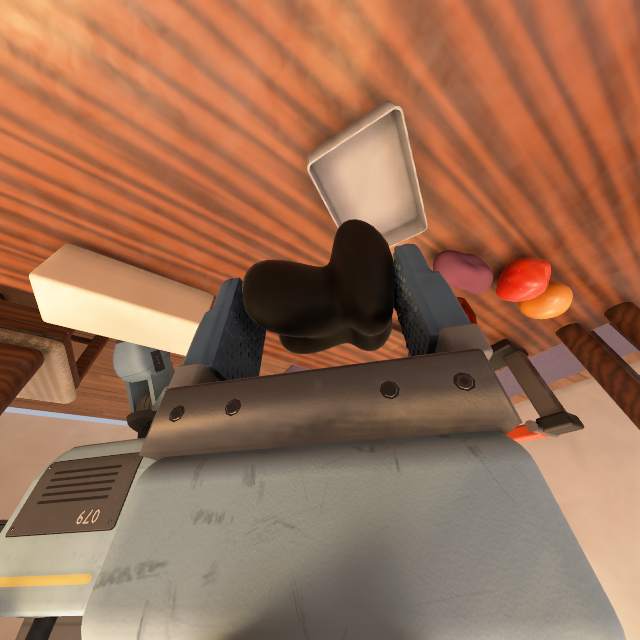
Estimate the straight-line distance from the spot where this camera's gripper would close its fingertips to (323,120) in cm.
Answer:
31.7

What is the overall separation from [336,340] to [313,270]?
0.141 feet

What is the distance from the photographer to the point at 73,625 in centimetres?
55.8

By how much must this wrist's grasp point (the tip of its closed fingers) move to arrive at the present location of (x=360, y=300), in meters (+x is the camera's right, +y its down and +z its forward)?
(0.017, 0.008, -0.027)

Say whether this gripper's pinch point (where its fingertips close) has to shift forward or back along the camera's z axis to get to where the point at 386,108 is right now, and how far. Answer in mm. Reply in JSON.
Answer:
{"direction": "forward", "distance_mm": 156}

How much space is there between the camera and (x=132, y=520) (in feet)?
0.177

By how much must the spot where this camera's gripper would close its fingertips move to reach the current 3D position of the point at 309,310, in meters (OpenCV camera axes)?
(-0.005, 0.012, -0.022)

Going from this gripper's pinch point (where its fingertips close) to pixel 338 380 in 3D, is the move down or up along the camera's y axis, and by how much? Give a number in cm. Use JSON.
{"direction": "down", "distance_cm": 3.3}

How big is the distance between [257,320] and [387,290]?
0.058m

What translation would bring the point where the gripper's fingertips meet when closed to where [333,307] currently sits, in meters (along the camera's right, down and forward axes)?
(0.006, 0.010, -0.016)

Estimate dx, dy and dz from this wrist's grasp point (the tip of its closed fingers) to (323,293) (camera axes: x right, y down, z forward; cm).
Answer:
(0.1, 0.4, -1.6)

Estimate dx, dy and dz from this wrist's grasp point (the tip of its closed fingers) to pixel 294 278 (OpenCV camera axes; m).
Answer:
(-0.013, -0.003, -0.018)

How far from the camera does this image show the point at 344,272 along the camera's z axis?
0.373ft

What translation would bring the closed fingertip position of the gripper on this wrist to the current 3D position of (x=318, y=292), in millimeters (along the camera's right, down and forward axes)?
(-1, 3, -17)

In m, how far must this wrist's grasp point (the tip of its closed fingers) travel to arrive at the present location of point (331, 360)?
0.669

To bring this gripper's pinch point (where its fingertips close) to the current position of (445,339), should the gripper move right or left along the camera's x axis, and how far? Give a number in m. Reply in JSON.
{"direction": "right", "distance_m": 0.038}

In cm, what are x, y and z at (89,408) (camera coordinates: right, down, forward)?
(-271.1, 104.1, 281.7)

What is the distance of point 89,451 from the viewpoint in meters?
0.644

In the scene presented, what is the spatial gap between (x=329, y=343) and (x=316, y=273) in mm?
42

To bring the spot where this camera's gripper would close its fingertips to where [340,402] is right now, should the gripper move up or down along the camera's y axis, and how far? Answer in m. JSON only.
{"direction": "down", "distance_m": 0.037}
